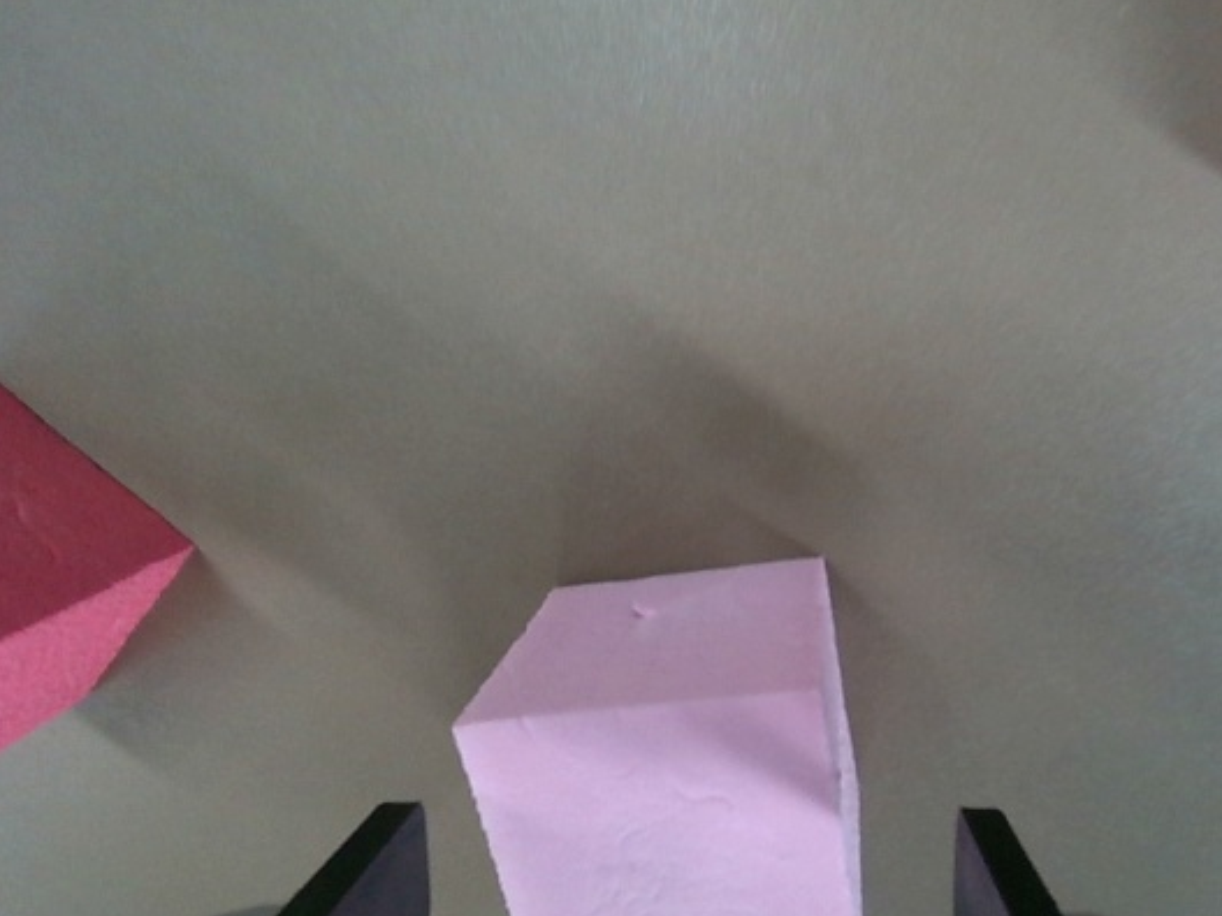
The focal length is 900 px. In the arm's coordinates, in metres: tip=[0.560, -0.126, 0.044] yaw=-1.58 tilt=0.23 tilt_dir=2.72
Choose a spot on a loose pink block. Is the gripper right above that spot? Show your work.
Loose pink block: pixel (671, 801)
Where the gripper would land: (690, 857)
Error right in the picture: about -0.001 m
Error up in the picture: about 0.019 m
Picture right, in the arm's axes = (cos(yaw), sin(yaw)) = (cos(-1.58), sin(-1.58)) = (-0.009, -1.000)
Picture up, in the arm's axes = (-sin(yaw), cos(yaw)) = (1.000, -0.009)
Move = error right * picture right + error up * picture up = -0.001 * (-0.009, -1.000) + 0.019 * (1.000, -0.009) = (0.019, 0.001) m
New position = tip + move = (0.560, -0.126) + (0.019, 0.001) = (0.579, -0.125) m
Length of the move = sqrt(0.019^2 + 0.001^2) = 0.019 m
Lined up (within 0.02 m)? 0.019 < 0.02, so yes
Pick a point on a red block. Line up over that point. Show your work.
Red block: pixel (56, 590)
Where the gripper would land: (690, 857)
Error right in the picture: about -0.131 m
Error up in the picture: about 0.043 m
Picture right, in the arm's axes = (cos(yaw), sin(yaw)) = (cos(-1.58), sin(-1.58)) = (-0.009, -1.000)
Picture up, in the arm's axes = (-sin(yaw), cos(yaw)) = (1.000, -0.009)
Move = error right * picture right + error up * picture up = -0.131 * (-0.009, -1.000) + 0.043 * (1.000, -0.009) = (0.044, 0.131) m
New position = tip + move = (0.560, -0.126) + (0.044, 0.131) = (0.604, 0.005) m
Length of the move = sqrt(0.044^2 + 0.131^2) = 0.138 m
Lined up before the move (within 0.02 m)? 0.138 >= 0.02, so no
